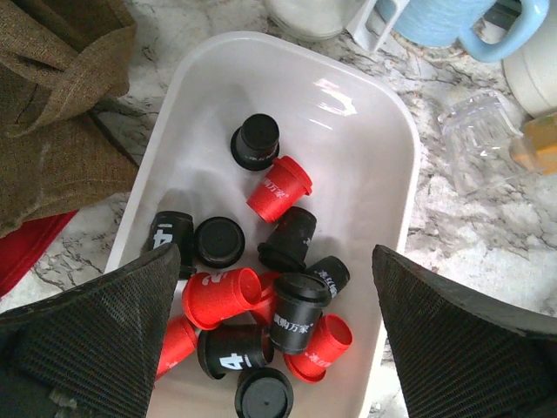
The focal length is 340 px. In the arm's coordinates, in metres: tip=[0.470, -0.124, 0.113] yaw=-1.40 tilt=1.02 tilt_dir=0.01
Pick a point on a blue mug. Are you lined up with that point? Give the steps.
Blue mug: at (428, 22)
Where the gripper would land if lowered straight down: (240, 252)
Gap right in the picture ≈ 0.149 m
Gap up in the picture ≈ 0.184 m
Picture right, in the arm's axes = (cos(yaw), sin(yaw)) = (cos(-1.40), sin(-1.40)) = (0.170, -0.985)
Picture up, in the arm's axes = (-sin(yaw), cos(yaw)) = (0.985, 0.170)
Move = gap right * picture right + gap up * picture up = 0.149 * (0.170, -0.985) + 0.184 * (0.985, 0.170) = (0.207, -0.115) m
New position = tip + move = (0.470, -0.124) + (0.207, -0.115) = (0.677, -0.239) m
Distance to move = sqrt(0.207^2 + (-0.115)^2) = 0.237 m
Lined up (within 0.02 m)? 0.237 >= 0.02, so no
